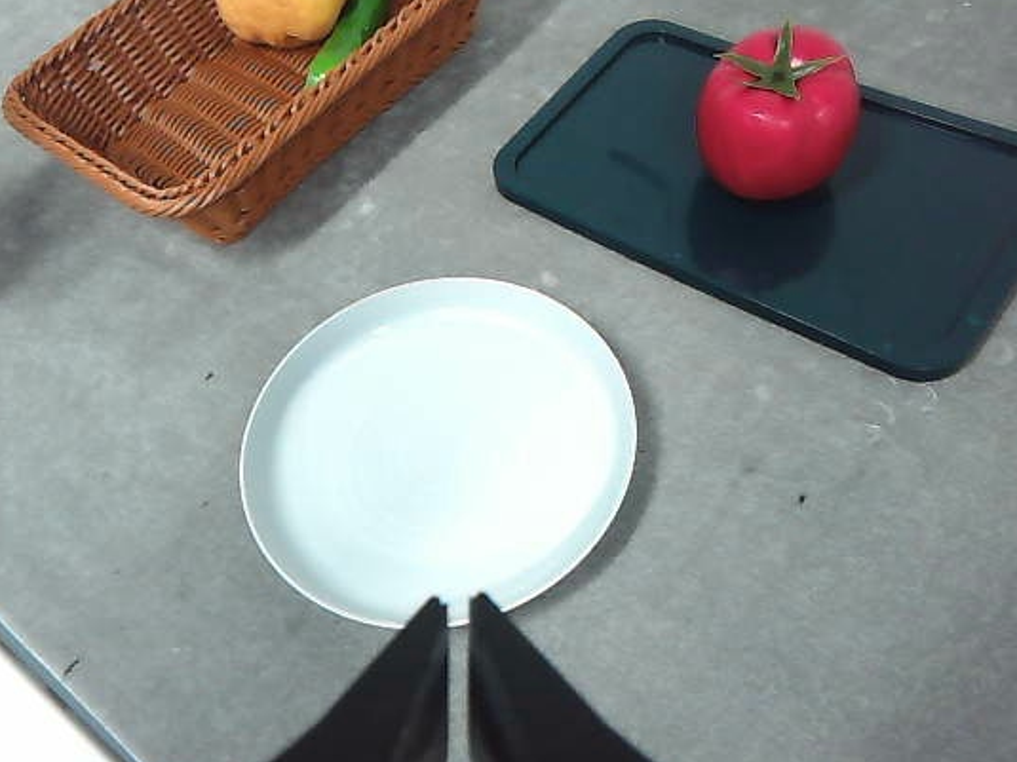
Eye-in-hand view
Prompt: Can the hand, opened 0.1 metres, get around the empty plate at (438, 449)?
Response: No.

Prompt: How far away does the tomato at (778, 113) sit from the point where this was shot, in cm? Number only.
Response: 39.7

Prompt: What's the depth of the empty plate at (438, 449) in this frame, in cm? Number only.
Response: 40.7

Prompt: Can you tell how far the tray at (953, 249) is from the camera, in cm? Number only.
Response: 41.1

